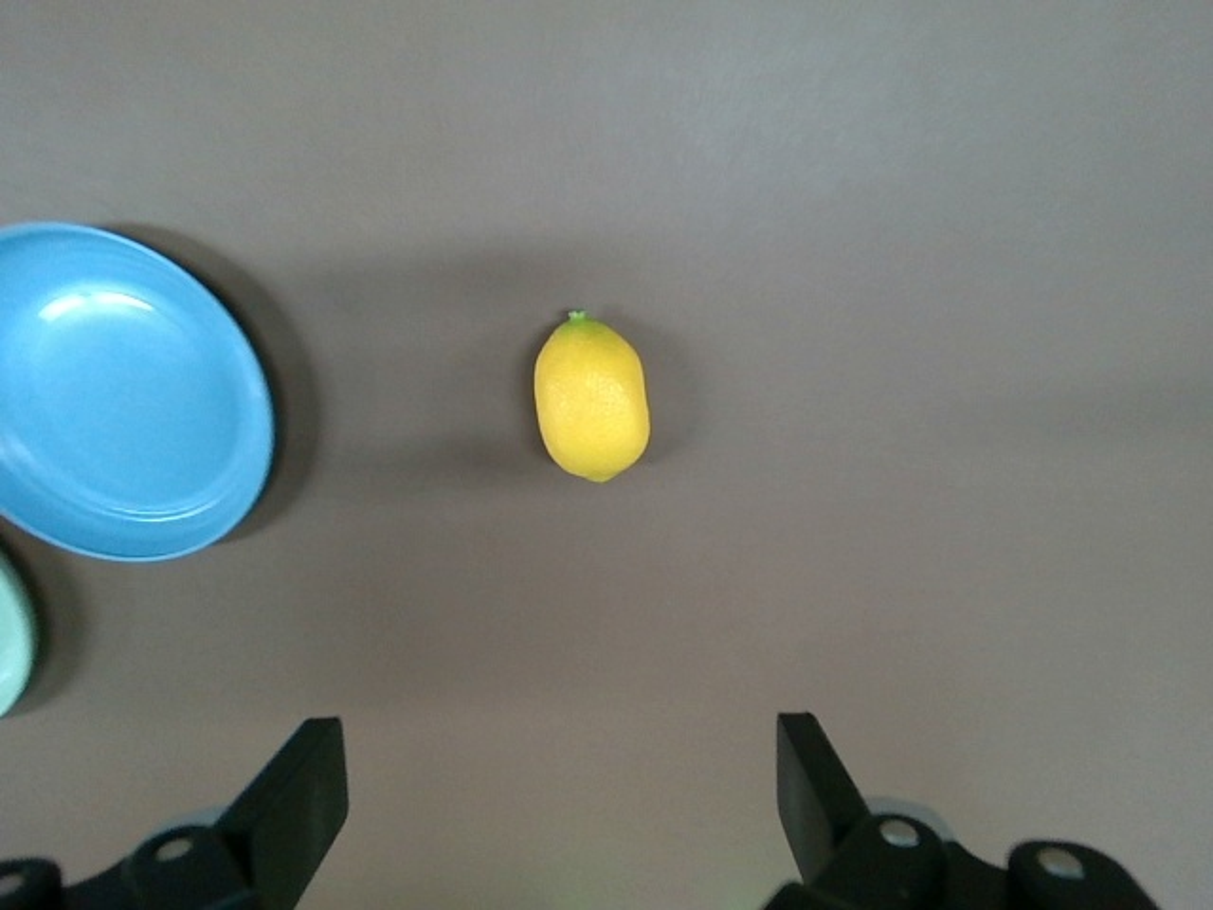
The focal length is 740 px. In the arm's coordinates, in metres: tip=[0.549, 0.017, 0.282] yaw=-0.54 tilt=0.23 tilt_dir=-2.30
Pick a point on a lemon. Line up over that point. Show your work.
Lemon: at (592, 402)
Spot straight below the gripper: (603, 428)
Offset right in the picture ≈ -0.005 m
Offset up in the picture ≈ 0.013 m
Picture right, in the arm's axes = (cos(yaw), sin(yaw)) = (cos(-0.54), sin(-0.54)) = (0.858, -0.514)
Picture up, in the arm's axes = (-sin(yaw), cos(yaw)) = (0.514, 0.858)
Move = offset right * picture right + offset up * picture up = -0.005 * (0.858, -0.514) + 0.013 * (0.514, 0.858) = (0.002, 0.014) m
New position = tip + move = (0.549, 0.017) + (0.002, 0.014) = (0.551, 0.031) m
Distance to move = sqrt(0.002^2 + 0.014^2) = 0.014 m
Already lined up (within 0.02 m)? 0.014 < 0.02, so yes
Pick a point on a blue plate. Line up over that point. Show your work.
Blue plate: at (137, 412)
Spot straight below the gripper: (603, 428)
Offset right in the picture ≈ -0.280 m
Offset up in the picture ≈ -0.005 m (measured in the arm's xy plane; from this camera angle, the point appears above the landing spot)
Picture right, in the arm's axes = (cos(yaw), sin(yaw)) = (cos(-0.54), sin(-0.54)) = (0.858, -0.514)
Picture up, in the arm's axes = (-sin(yaw), cos(yaw)) = (0.514, 0.858)
Move = offset right * picture right + offset up * picture up = -0.280 * (0.858, -0.514) + (-0.005) * (0.514, 0.858) = (-0.243, 0.140) m
New position = tip + move = (0.549, 0.017) + (-0.243, 0.140) = (0.306, 0.157) m
Distance to move = sqrt((-0.243)^2 + 0.140^2) = 0.280 m
Already lined up (within 0.02 m)? 0.280 >= 0.02, so no
